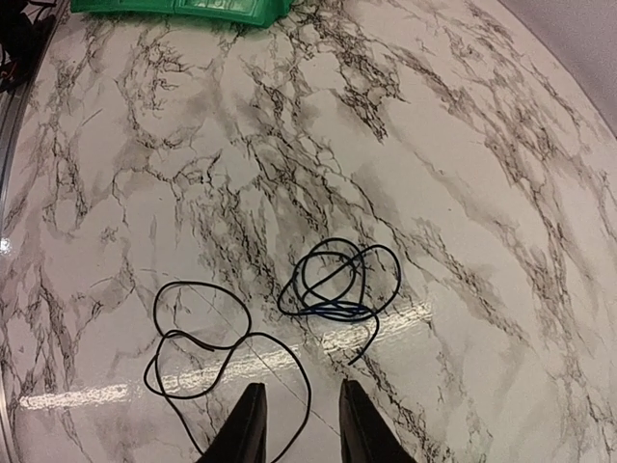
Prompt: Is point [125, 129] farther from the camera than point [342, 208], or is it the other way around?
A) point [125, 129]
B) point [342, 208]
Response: A

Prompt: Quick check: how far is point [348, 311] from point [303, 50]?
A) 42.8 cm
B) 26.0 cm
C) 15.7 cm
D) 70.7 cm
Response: B

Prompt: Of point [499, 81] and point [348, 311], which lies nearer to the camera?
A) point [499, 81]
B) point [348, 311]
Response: B

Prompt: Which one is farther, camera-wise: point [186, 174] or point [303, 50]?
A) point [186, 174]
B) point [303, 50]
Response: B

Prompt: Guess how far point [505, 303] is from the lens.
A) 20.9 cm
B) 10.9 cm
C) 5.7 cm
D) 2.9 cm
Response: A

